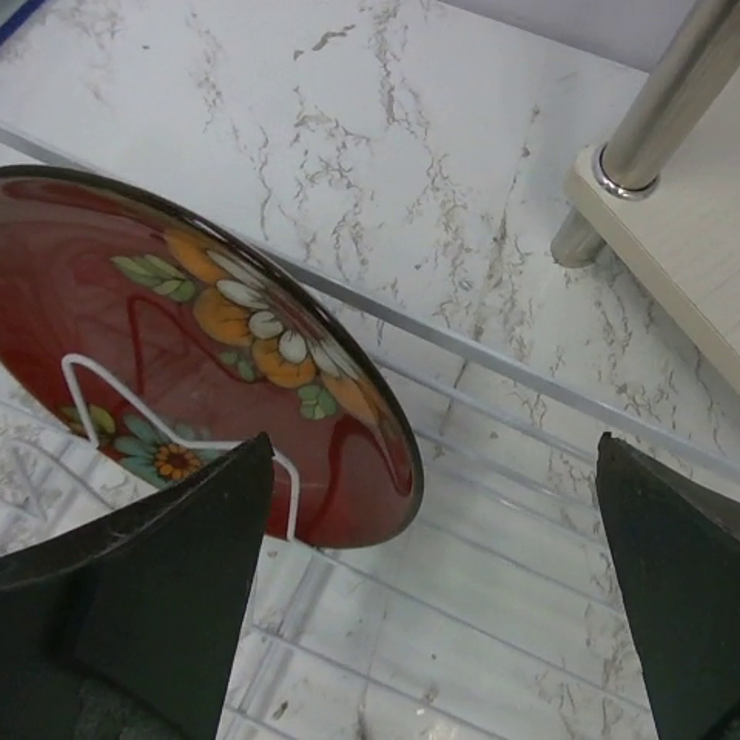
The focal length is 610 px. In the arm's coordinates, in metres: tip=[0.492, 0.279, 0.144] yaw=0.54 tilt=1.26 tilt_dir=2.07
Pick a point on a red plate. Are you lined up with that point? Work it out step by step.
Red plate: at (71, 261)
Spot straight below the gripper: (423, 474)
Error right in the image ≈ -0.098 m
Error up in the image ≈ 0.052 m
Image right, in the arm's axes = (cos(yaw), sin(yaw)) = (cos(0.54), sin(0.54)) = (0.858, 0.514)
Image up, in the arm's axes = (-sin(yaw), cos(yaw)) = (-0.514, 0.858)
Move = error right × image right + error up × image up = -0.098 × (0.858, 0.514) + 0.052 × (-0.514, 0.858) = (-0.111, -0.006) m
Goal = tip + move = (0.492, 0.279) + (-0.111, -0.006) = (0.381, 0.273) m
Length of the move = √((-0.111)² + (-0.006)²) = 0.111 m
Lined up (within 0.02 m)? 0.111 ≥ 0.02, so no
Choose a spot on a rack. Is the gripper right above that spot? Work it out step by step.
Rack: at (477, 625)
Spot straight below the gripper: (423, 474)
Error right in the image ≈ 0.034 m
Error up in the image ≈ -0.040 m
Image right, in the arm's axes = (cos(yaw), sin(yaw)) = (cos(0.54), sin(0.54)) = (0.858, 0.514)
Image up, in the arm's axes = (-sin(yaw), cos(yaw)) = (-0.514, 0.858)
Move = error right × image right + error up × image up = 0.034 × (0.858, 0.514) + (-0.040) × (-0.514, 0.858) = (0.050, -0.017) m
Goal = tip + move = (0.492, 0.279) + (0.050, -0.017) = (0.542, 0.262) m
Length of the move = √(0.050² + (-0.017)²) = 0.053 m
Lined up (within 0.02 m)? 0.053 ≥ 0.02, so no
